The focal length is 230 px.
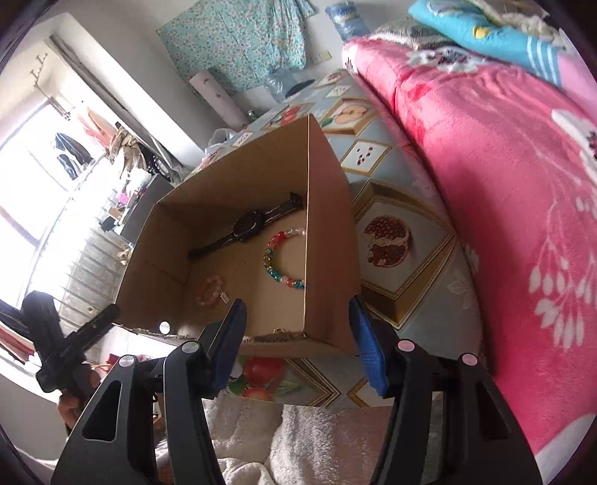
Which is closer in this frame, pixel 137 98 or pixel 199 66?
pixel 137 98

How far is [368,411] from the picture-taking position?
0.170 m

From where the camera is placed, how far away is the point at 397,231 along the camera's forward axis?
0.196 meters

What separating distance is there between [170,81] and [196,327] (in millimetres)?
2110

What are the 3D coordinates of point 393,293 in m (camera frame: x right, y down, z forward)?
(0.077, 0.039, 0.171)

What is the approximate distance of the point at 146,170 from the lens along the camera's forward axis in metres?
1.591

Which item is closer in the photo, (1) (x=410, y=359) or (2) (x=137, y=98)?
(1) (x=410, y=359)

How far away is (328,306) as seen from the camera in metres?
0.119

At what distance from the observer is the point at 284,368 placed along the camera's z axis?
182 mm

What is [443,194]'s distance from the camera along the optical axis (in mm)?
204

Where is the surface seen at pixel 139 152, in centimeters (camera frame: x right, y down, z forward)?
(-139.1, -82.3, 154.2)

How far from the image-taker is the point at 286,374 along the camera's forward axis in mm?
178

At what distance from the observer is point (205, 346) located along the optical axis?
0.076m

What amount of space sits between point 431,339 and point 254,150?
0.821 feet

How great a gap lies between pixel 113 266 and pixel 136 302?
2390 mm

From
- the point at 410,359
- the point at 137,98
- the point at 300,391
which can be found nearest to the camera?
the point at 410,359

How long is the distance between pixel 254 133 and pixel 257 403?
56.4 centimetres

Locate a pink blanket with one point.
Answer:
(503, 194)
